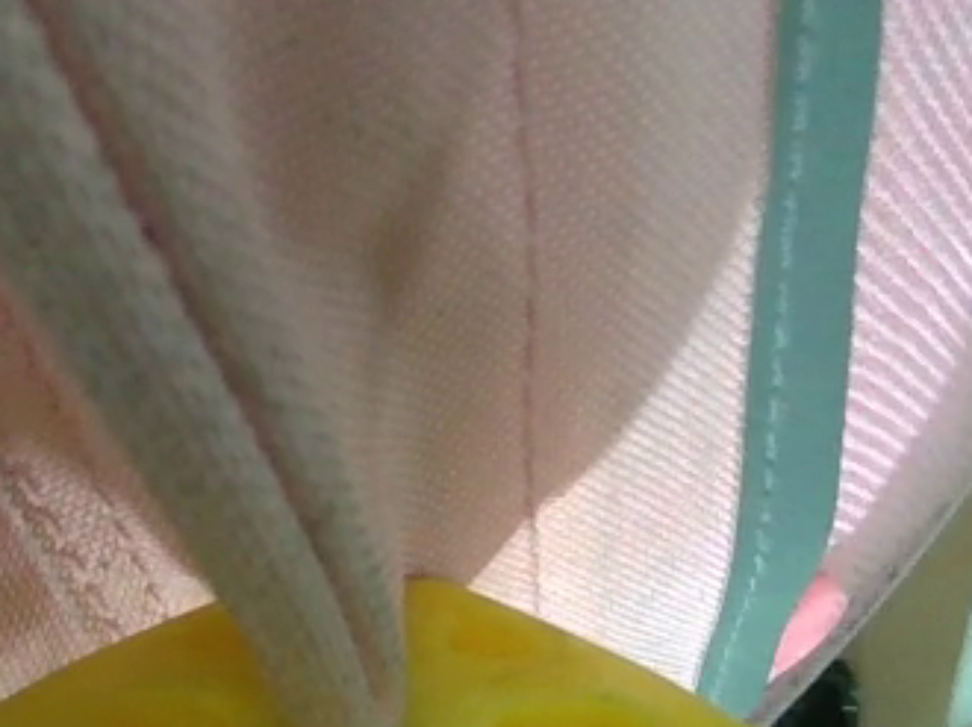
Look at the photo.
Question: How big is the gap between the gripper tips and the pink backpack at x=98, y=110? [m]
Answer: 0.055

